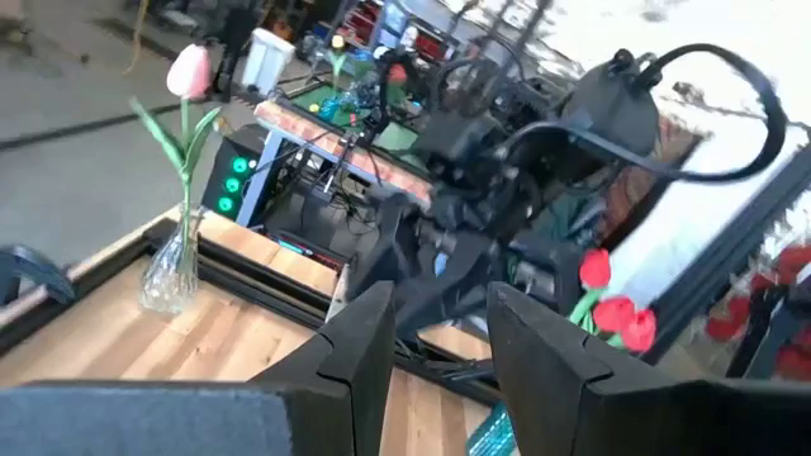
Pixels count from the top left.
If the robot must leave behind whichever item appears nearer the bottom of the photo, which of the blue vase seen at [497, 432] or the long leaf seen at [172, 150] does it take?
A. the blue vase B. the long leaf
B
If x runs from the photo's left edge rightward, is the blue vase's x minus the long leaf's x negative?
A. yes B. no
B
Suppose the robot is aiming for the long leaf but is positioned above the blue vase by mistake. To fix this, should it move right or left?
A. left B. right
A
